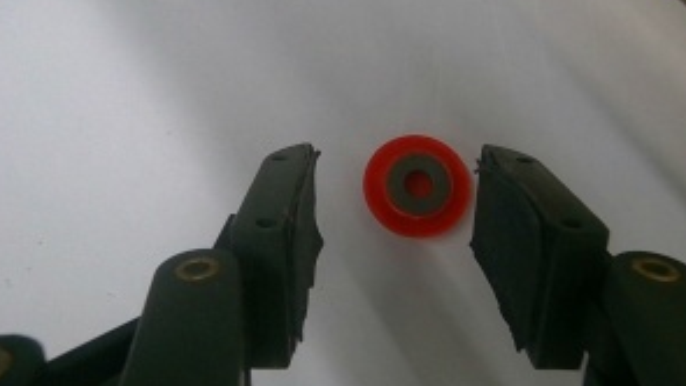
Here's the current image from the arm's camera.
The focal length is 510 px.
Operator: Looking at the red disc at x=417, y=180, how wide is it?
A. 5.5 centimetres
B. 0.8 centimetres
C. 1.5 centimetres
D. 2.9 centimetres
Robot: D
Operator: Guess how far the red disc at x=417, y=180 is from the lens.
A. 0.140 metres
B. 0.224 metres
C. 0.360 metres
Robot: A
